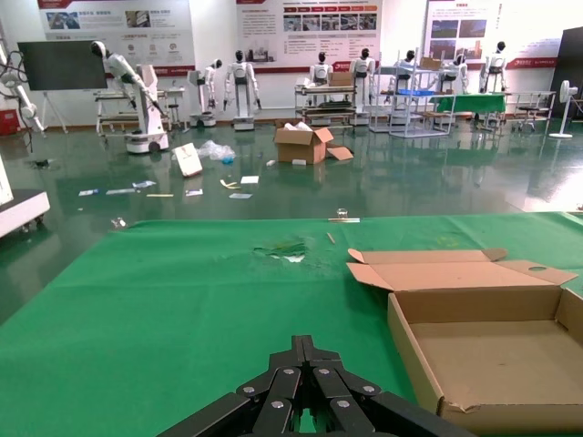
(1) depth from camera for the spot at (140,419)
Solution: 34.3 centimetres
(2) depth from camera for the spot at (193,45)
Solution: 528.4 centimetres
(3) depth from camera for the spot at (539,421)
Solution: 28.7 centimetres
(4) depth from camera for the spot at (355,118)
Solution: 557.3 centimetres
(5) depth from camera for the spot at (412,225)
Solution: 79.8 centimetres
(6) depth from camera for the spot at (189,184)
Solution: 353.2 centimetres
